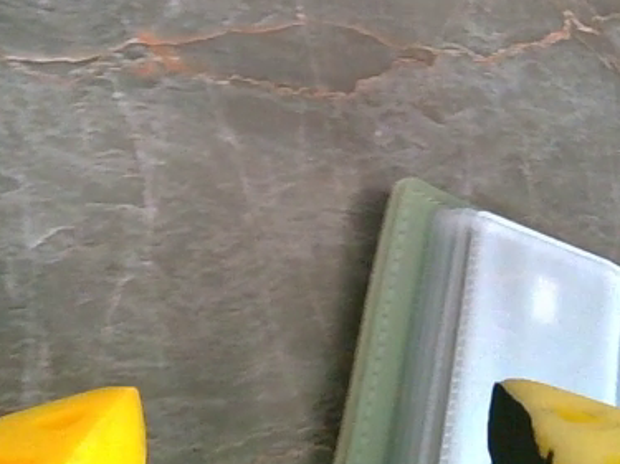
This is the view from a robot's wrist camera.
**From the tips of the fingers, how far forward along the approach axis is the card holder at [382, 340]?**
3.9 cm in the pointing direction.

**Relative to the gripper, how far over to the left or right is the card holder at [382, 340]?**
Estimate: 1.5 cm right.

